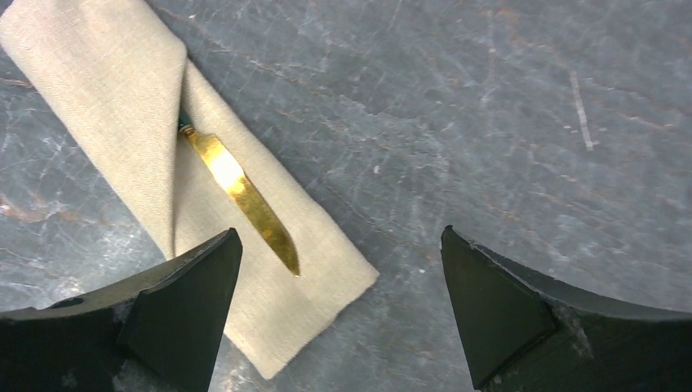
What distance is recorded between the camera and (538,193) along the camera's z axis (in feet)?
0.92

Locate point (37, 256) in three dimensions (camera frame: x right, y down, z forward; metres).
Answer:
(-0.186, 0.036, 0.212)

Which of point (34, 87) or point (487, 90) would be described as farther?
point (487, 90)

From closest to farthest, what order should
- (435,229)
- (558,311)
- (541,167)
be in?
(558,311), (435,229), (541,167)

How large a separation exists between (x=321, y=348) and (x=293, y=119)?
0.16 meters

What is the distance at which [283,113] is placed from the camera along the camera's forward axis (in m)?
0.25

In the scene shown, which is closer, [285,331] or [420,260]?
[285,331]

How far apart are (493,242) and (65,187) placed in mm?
295

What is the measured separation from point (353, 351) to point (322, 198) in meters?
0.11

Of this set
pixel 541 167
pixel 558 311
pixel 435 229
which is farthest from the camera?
pixel 541 167

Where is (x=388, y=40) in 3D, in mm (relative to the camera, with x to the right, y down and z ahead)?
(34, -121, 272)

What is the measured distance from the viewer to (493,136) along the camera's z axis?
27.8 centimetres

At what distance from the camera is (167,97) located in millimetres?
210

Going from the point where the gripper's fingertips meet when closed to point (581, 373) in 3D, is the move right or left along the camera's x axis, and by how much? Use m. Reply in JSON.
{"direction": "right", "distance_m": 0.045}

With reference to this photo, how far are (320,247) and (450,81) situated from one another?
0.17 metres

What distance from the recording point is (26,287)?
0.686 ft

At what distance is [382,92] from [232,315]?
0.610ft

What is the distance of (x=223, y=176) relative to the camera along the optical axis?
22.0 cm

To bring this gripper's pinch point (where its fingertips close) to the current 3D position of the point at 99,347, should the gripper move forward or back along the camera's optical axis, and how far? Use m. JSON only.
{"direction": "back", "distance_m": 0.086}

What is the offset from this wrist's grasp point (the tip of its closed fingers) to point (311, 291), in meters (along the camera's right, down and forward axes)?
(-0.019, 0.041, 0.068)

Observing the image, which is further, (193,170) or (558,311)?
(193,170)

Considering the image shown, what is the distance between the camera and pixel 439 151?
0.27 meters

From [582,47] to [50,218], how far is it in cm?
42.4

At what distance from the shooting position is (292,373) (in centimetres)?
23.0

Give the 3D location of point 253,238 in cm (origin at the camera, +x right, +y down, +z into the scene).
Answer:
(-5.7, 2.6, 22.1)

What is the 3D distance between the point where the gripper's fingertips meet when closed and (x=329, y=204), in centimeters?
10.0

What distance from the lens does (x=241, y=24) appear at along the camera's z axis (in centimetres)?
25.3
